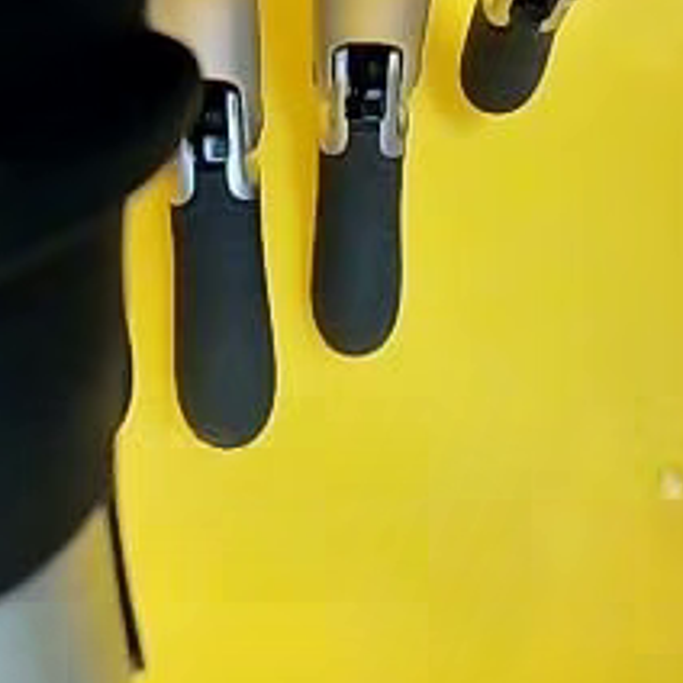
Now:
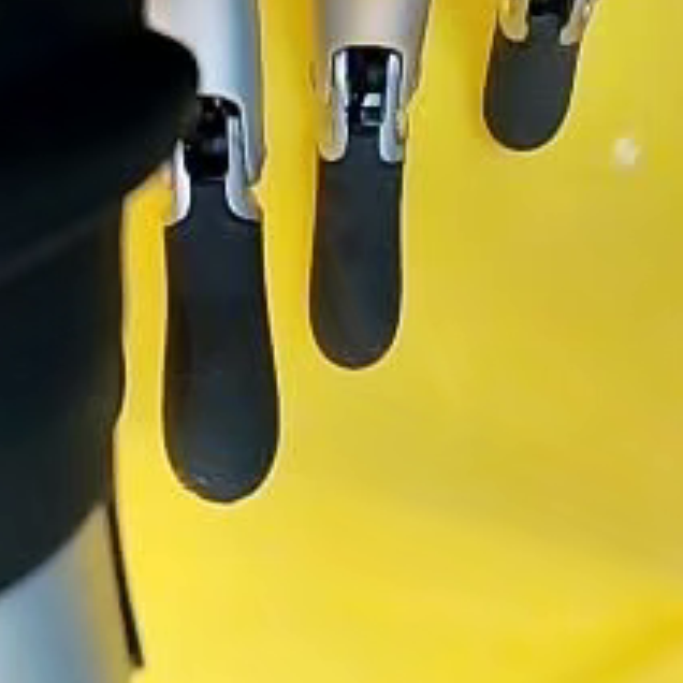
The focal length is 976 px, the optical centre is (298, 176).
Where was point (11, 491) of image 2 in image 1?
on the gripper
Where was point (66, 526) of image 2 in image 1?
on the gripper
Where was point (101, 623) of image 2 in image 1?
on the gripper
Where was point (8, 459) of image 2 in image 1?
on the gripper
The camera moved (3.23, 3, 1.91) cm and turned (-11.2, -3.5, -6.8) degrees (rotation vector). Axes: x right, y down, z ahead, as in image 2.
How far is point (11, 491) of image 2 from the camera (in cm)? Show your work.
Match in image 1: it moves with the camera, so can't triangulate
Depth ≈ 6.3 cm
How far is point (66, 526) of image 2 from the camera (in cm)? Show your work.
Match in image 1: it moves with the camera, so can't triangulate
Depth ≈ 6.7 cm
